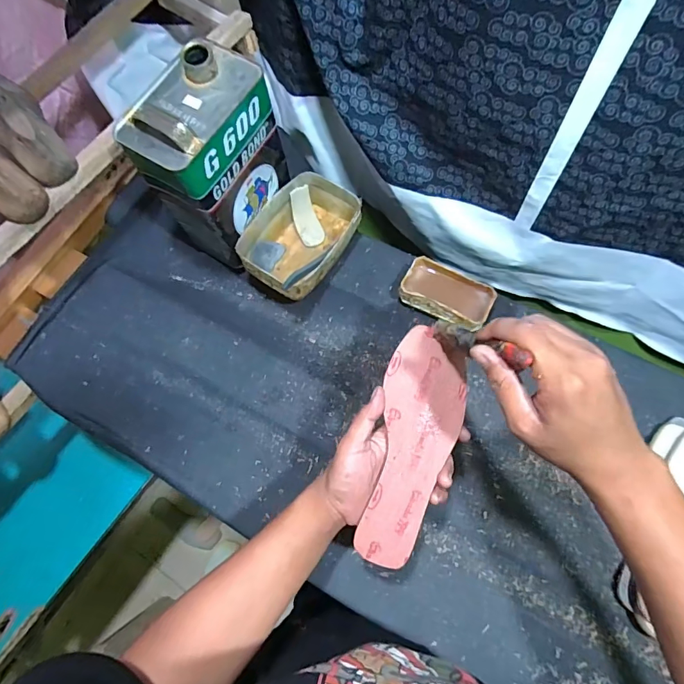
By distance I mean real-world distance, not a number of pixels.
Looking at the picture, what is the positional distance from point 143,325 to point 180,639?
17.16 inches

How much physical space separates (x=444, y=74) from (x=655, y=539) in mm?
567

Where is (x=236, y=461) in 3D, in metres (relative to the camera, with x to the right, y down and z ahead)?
(-0.141, 0.159, 0.588)

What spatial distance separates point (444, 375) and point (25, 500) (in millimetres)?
850

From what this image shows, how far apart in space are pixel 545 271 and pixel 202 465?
2.205ft

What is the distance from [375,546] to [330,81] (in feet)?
2.127

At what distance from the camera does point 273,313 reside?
2.278 feet

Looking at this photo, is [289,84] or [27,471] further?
[27,471]

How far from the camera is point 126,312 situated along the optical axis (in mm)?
673

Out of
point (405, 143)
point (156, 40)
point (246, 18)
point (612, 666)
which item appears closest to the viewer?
point (612, 666)

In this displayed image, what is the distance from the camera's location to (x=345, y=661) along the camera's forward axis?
13.92 inches

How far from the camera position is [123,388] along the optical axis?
2.087 ft

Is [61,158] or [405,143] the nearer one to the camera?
[61,158]

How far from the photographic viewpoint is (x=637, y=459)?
307 mm

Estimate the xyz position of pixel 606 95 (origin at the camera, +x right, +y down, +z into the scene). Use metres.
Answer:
(0.306, -0.286, 0.511)

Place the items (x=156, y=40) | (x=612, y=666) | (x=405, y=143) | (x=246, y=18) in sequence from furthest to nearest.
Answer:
(x=156, y=40), (x=405, y=143), (x=246, y=18), (x=612, y=666)

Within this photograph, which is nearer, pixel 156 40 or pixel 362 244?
pixel 362 244

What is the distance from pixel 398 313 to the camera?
65.9 centimetres

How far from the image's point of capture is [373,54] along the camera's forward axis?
24.82 inches

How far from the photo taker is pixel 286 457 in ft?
1.947

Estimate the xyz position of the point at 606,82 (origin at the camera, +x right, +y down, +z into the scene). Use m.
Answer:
(0.299, -0.294, 0.499)

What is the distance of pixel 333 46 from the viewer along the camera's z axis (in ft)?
2.096

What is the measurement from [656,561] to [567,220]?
53.1cm
